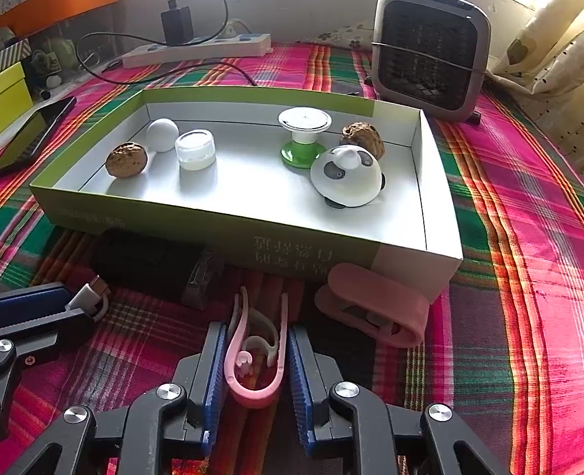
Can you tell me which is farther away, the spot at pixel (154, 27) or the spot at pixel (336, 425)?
The spot at pixel (154, 27)

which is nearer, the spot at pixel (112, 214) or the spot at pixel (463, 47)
The spot at pixel (112, 214)

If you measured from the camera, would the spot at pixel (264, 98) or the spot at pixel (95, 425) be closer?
The spot at pixel (95, 425)

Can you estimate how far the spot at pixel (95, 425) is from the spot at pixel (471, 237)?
20 centimeters

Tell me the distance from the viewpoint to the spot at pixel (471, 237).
17 centimeters

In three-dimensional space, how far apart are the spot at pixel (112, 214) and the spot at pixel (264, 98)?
15 centimeters

